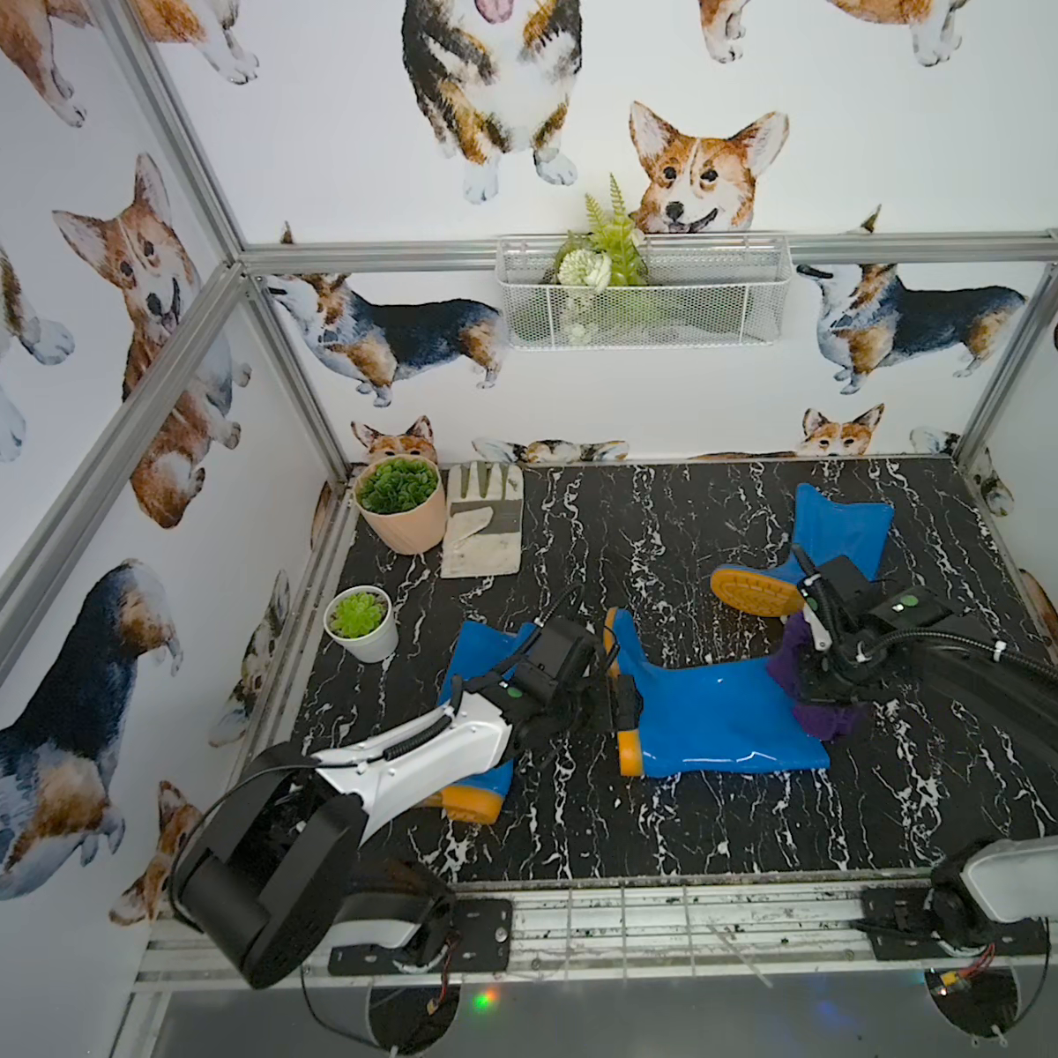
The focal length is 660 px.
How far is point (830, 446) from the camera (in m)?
1.266
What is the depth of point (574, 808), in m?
0.848
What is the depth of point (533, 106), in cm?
81.9
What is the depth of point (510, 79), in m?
0.796
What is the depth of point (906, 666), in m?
0.595
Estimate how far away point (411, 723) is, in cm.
55.1
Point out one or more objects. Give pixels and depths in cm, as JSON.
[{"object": "small white plant pot", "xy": [360, 619], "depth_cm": 91.5}, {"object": "green plant in pink pot", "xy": [393, 486], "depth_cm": 104.2}, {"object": "green moss in white pot", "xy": [354, 616], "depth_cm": 91.0}, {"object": "pink ribbed plant pot", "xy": [400, 498], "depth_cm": 104.3}, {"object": "fern with white flower", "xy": [601, 272], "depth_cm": 82.9}]
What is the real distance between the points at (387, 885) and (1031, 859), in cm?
56.7
